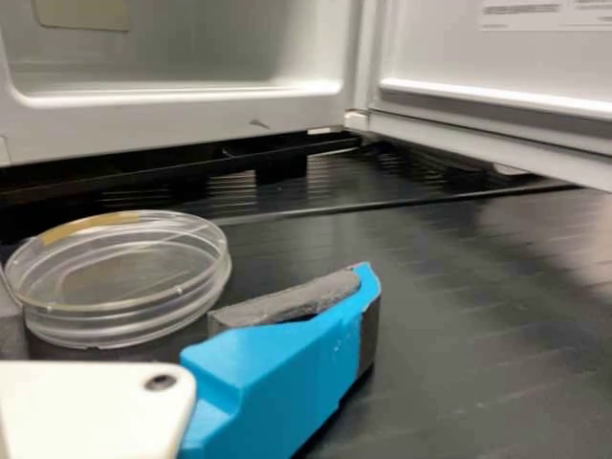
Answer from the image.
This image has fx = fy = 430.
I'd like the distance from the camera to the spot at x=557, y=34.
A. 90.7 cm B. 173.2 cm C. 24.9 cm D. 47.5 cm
C. 24.9 cm

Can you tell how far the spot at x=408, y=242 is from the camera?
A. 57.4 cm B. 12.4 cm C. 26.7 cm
C. 26.7 cm

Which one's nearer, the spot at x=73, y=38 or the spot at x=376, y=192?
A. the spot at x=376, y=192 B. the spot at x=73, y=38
A. the spot at x=376, y=192

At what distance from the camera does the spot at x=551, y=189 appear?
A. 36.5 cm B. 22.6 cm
A. 36.5 cm

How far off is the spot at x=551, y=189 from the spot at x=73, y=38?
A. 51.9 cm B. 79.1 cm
A. 51.9 cm

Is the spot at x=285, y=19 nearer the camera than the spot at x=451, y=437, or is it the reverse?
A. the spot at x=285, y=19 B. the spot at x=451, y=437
B. the spot at x=451, y=437

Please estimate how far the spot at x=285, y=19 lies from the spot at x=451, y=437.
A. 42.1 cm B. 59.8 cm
A. 42.1 cm

